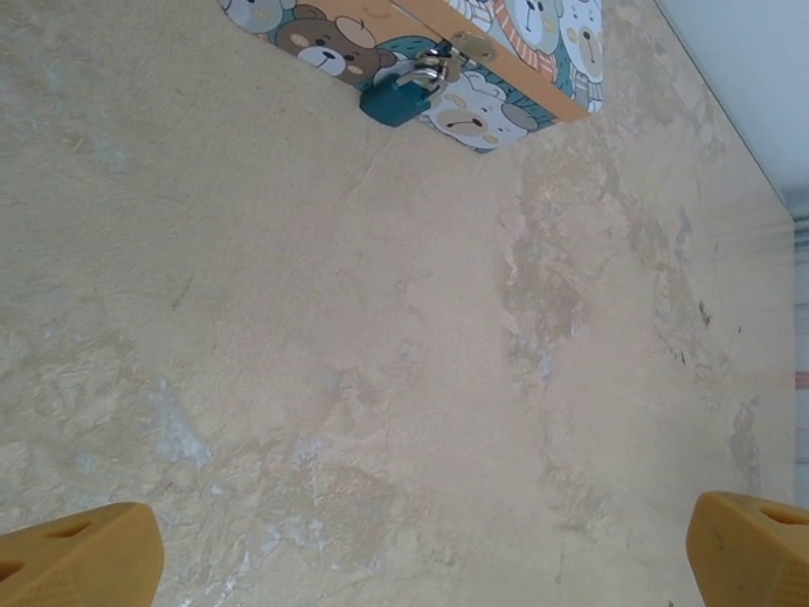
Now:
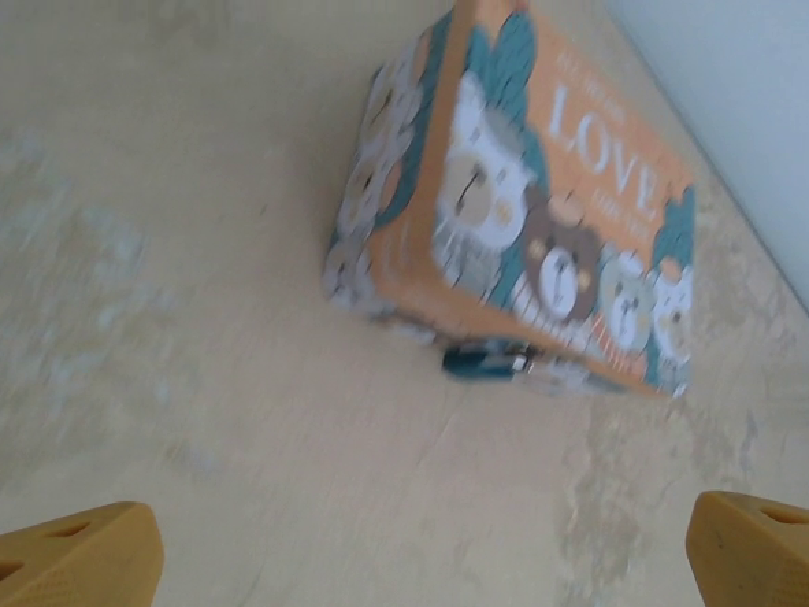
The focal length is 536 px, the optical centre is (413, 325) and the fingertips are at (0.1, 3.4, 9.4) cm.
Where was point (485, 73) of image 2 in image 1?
out of view
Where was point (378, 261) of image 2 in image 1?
out of view
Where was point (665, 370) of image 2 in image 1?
[578, 81]
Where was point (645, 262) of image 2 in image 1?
out of view
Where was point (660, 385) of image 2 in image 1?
[574, 94]
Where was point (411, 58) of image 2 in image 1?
out of view
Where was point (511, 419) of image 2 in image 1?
[438, 170]
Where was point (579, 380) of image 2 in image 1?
[498, 106]
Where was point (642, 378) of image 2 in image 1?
[554, 79]
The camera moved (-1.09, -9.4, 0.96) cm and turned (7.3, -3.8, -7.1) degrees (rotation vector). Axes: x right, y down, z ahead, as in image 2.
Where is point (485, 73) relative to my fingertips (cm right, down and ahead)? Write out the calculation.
In image 1: out of view, so can't triangulate
Depth ≈ 19.0 cm
Right of the camera = (x - centre x) · depth / focal length = (485 - 413) · 19.0 / 536 = 2.6 cm
Down from the camera = (y - centre y) · depth / focal length = (73 - 325) · 19.0 / 536 = -8.9 cm
Offset = (right, down, depth) - fingertips = (2.6, -8.9, 19.0) - (0.1, 3.4, 9.4) = (2.5, -12.3, 9.6) cm
Would the fingertips close on that exact spot? no
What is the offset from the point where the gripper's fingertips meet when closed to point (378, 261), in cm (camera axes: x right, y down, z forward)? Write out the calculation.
In image 1: out of view, so can't triangulate
Depth ≈ 19.2 cm
Right of the camera = (x - centre x) · depth / focal length = (378 - 413) · 19.2 / 536 = -1.3 cm
Down from the camera = (y - centre y) · depth / focal length = (261 - 325) · 19.2 / 536 = -2.3 cm
Offset = (right, down, depth) - fingertips = (-1.3, -2.3, 19.2) - (0.1, 3.4, 9.4) = (-1.4, -5.7, 9.8) cm
Would the fingertips close on that exact spot? no
